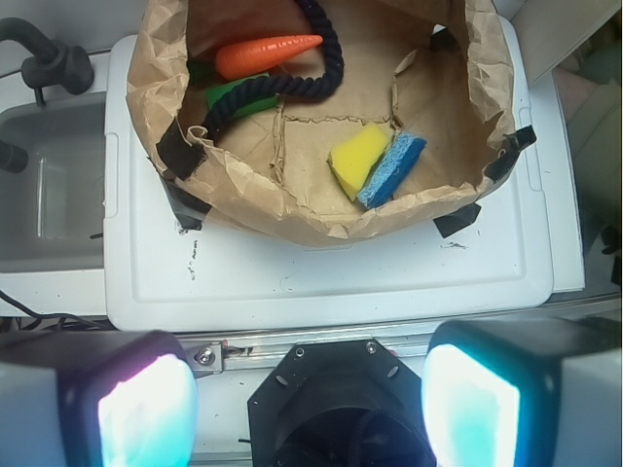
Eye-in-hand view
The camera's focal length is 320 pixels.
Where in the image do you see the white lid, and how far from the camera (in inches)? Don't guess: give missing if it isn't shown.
column 321, row 273, 11 inches
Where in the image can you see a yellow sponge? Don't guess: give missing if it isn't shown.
column 357, row 159
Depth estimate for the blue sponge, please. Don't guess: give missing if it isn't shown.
10 inches
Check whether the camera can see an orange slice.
no
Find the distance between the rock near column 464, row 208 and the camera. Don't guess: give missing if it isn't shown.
missing
